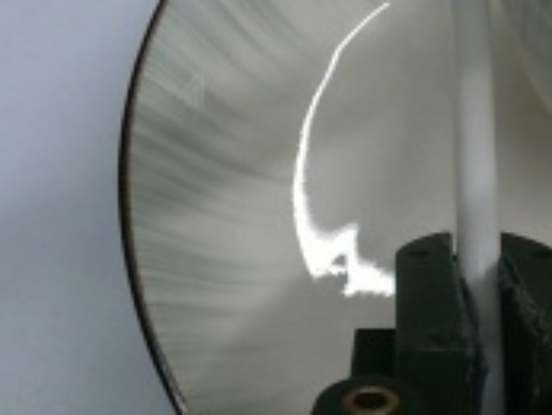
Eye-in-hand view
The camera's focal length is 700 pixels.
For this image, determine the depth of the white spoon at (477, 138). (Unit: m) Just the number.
0.100
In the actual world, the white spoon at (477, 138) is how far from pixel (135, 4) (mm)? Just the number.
95
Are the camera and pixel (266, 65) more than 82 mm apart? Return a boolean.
True
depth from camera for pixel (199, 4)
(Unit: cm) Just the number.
12.8
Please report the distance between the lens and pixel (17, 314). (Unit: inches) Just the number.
5.4
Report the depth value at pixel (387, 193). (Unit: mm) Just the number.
131
